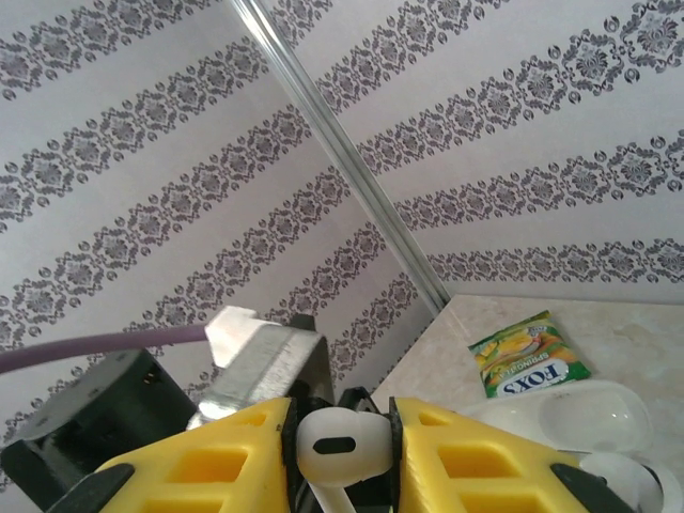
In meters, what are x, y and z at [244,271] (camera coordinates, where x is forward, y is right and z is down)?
(0.726, -0.169, 0.019)

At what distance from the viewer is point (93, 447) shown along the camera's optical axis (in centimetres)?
16.4

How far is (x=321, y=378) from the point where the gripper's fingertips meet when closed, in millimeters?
48

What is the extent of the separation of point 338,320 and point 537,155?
452 mm

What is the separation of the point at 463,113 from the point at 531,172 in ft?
0.414

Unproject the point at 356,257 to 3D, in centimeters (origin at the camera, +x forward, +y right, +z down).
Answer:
(84.3, 2.8, -0.8)

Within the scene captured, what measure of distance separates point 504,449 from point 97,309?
668 millimetres

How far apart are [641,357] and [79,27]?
0.891 m

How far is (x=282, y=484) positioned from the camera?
76 mm

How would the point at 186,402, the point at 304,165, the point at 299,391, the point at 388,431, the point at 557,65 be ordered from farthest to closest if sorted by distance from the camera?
1. the point at 304,165
2. the point at 557,65
3. the point at 186,402
4. the point at 299,391
5. the point at 388,431

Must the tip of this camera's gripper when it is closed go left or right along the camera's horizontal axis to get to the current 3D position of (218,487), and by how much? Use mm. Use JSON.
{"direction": "left", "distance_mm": 18}

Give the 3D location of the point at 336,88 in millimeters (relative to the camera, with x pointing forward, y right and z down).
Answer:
(739, -11, -305)

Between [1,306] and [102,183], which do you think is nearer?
[1,306]

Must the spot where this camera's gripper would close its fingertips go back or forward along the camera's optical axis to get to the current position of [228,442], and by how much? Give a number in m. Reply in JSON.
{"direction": "back", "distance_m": 0.023}

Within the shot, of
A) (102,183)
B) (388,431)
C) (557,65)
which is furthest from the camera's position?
(102,183)

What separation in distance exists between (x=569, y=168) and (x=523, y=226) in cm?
13.1

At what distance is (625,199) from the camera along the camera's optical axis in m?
0.510

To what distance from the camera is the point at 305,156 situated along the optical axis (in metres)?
0.790

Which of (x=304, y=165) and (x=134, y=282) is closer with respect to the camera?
(x=134, y=282)

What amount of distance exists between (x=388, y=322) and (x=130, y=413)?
2.404 ft

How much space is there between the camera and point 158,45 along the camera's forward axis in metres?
0.664

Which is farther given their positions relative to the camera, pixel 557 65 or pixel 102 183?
pixel 102 183

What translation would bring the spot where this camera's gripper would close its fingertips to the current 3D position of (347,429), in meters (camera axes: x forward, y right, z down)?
(-0.009, 0.001, -0.001)

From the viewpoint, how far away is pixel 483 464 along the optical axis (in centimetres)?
7.1

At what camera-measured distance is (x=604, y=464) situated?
11.1 cm

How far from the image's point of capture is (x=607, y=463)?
11.1 cm

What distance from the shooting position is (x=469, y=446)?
6.9cm
